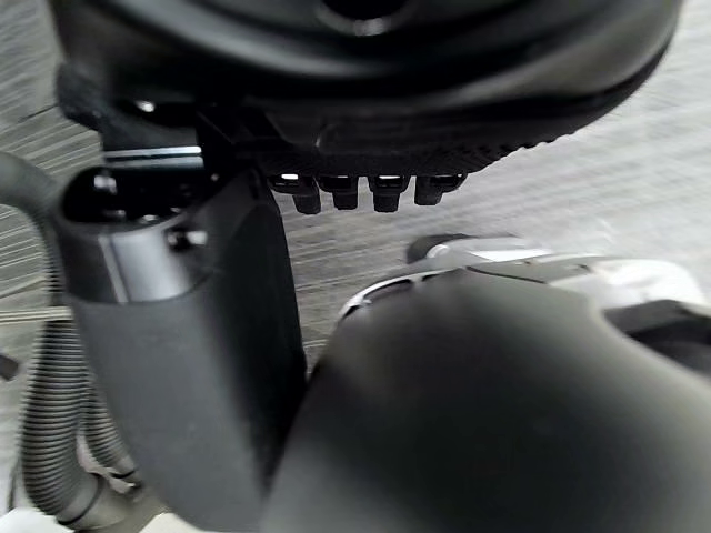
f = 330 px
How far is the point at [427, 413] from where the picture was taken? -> Approximately 72 millimetres.
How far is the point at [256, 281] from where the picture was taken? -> Approximately 66 millimetres.
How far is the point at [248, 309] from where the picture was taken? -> Approximately 64 millimetres.
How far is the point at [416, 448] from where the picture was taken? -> Approximately 65 millimetres.
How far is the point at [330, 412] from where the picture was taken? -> Approximately 78 millimetres.
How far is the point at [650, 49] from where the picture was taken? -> Approximately 52 millimetres.
